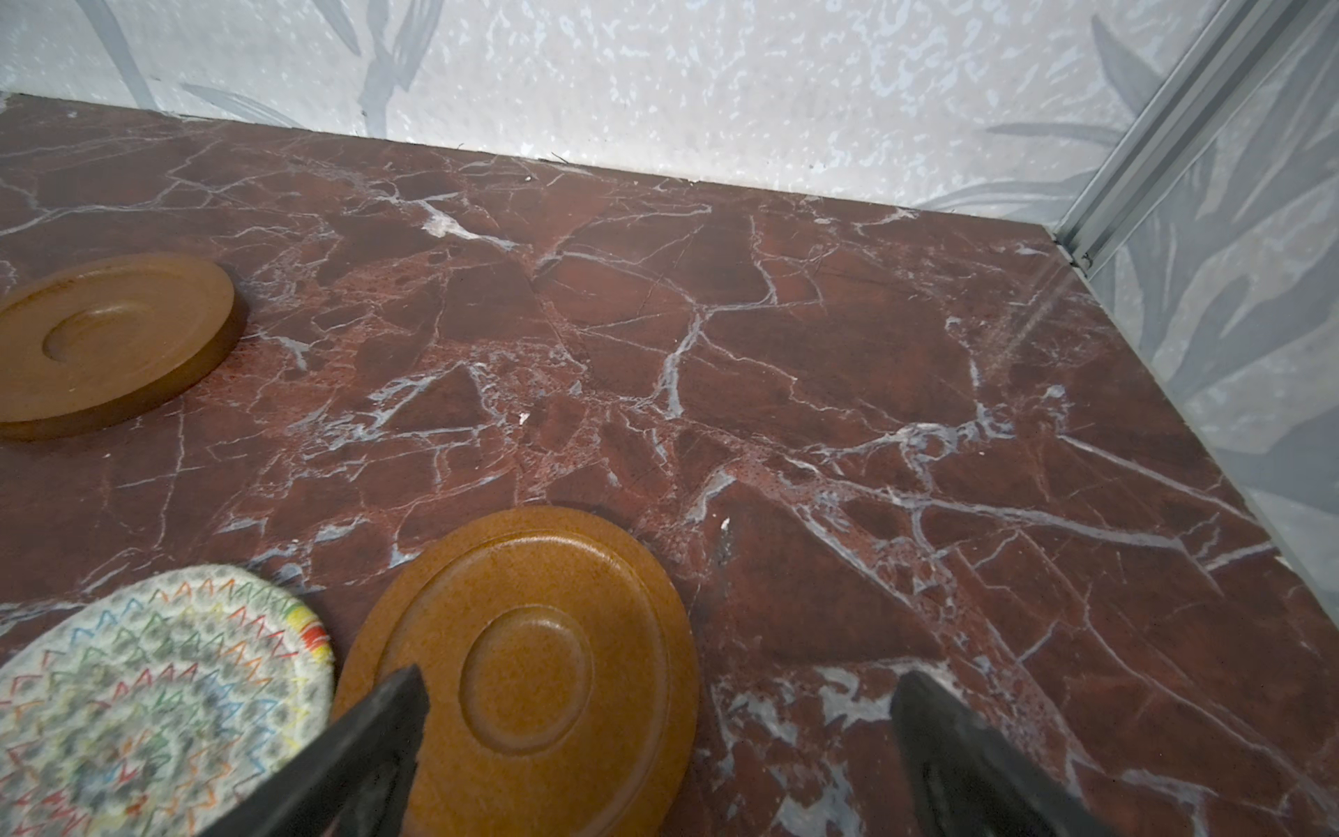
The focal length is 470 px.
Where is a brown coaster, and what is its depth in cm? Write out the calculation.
Location: (535, 674)
Edge pixels: (345, 670), (697, 671)
Size in pixels = √((697 − 345)² + (671 − 670)²) = 352 px
True size ≈ 10.8 cm
Distance = focal length × true size ÷ size in pixels = 470 × 10.8 ÷ 352 = 14.4 cm
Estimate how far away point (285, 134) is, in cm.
36.9
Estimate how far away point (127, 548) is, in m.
0.172
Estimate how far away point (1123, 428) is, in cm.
24.3
